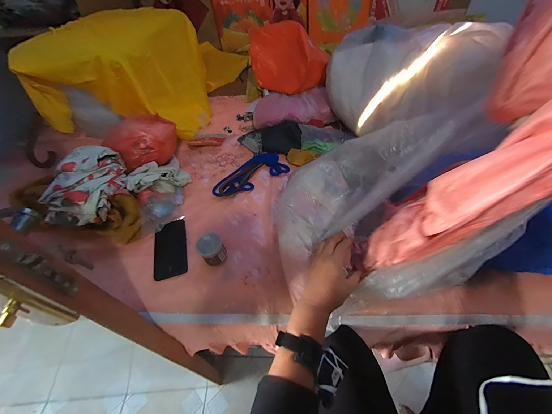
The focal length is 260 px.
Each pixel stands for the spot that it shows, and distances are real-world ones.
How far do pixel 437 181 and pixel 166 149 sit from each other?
623mm

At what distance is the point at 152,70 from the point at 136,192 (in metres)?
0.42

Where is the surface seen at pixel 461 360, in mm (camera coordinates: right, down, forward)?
(337, 279, 476)

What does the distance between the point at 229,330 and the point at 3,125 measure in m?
1.03

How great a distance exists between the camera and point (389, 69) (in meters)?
0.70

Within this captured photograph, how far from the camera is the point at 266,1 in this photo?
4.015ft

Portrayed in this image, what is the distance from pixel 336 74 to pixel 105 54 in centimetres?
63.1

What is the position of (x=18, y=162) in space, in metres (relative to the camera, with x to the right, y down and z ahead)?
(-0.874, -0.153, 0.885)

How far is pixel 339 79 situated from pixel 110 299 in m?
0.74

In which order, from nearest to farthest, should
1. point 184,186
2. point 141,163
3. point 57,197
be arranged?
1. point 57,197
2. point 141,163
3. point 184,186

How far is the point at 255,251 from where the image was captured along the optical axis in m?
0.60

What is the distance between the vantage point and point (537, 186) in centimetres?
26.8

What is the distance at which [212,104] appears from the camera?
3.331ft

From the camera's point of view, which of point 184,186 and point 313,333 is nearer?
point 313,333

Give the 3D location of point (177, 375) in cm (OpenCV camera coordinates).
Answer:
(-35.0, 60.1, 93.1)

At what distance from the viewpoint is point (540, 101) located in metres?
0.28

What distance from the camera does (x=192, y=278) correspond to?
576 mm

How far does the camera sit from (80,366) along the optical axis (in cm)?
97.9

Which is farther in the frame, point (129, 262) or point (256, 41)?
point (256, 41)

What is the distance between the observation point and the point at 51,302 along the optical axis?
1.087ft

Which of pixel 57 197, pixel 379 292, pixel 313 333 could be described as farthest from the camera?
pixel 57 197

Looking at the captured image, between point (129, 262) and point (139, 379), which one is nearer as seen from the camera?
point (129, 262)

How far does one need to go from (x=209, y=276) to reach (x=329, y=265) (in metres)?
0.29
